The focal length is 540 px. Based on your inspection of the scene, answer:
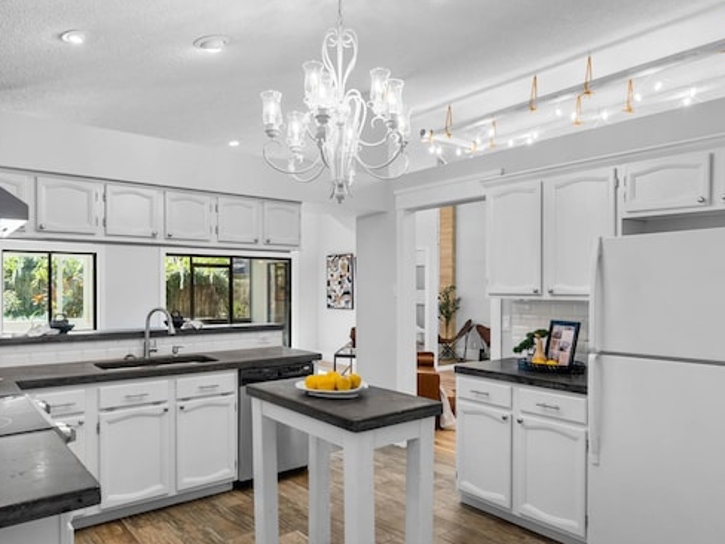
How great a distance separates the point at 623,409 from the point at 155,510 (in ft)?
9.40

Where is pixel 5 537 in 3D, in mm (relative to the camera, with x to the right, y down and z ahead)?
(-913, 678, 1356)

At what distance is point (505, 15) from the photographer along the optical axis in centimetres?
318

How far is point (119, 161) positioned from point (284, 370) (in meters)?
1.89

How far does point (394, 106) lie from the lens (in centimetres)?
260

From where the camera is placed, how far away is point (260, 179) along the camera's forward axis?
14.5 feet

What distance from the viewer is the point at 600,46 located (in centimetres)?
366

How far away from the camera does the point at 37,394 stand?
303 cm

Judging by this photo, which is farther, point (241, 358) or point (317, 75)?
point (241, 358)

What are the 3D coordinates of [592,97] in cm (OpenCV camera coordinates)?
(203, -154, 487)

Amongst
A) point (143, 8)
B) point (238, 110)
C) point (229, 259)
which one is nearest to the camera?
point (143, 8)

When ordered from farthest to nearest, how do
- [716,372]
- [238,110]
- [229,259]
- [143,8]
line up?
1. [229,259]
2. [238,110]
3. [143,8]
4. [716,372]

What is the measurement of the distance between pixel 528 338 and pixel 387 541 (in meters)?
1.53

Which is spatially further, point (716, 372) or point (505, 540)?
point (505, 540)

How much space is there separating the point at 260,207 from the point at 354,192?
868 millimetres

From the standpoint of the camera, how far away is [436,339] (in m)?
9.39

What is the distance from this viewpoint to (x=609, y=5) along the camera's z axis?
3.12 m

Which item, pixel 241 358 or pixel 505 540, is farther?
pixel 241 358

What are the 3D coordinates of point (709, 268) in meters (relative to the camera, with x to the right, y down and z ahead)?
(1.47, -0.01, 2.32)

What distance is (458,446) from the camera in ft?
11.7

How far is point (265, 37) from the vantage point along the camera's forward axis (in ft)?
11.1

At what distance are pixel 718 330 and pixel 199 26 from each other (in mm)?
3097

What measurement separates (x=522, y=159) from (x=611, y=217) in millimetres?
1018
